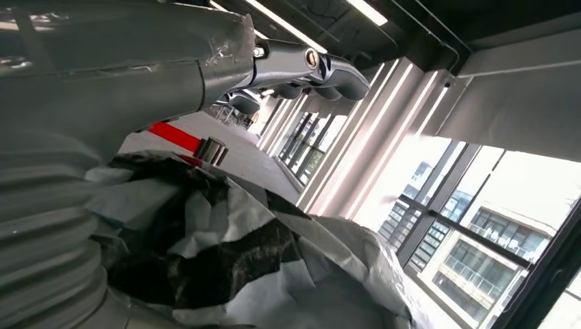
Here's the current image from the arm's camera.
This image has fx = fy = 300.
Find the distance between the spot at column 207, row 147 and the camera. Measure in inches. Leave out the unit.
33.0

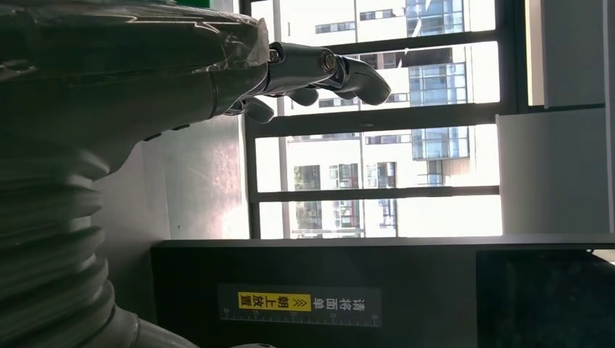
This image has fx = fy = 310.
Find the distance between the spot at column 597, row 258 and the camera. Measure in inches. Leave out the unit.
11.8

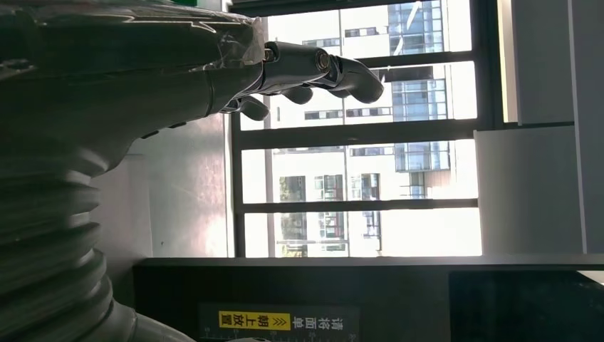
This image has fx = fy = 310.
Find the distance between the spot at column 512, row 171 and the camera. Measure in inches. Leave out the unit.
63.7

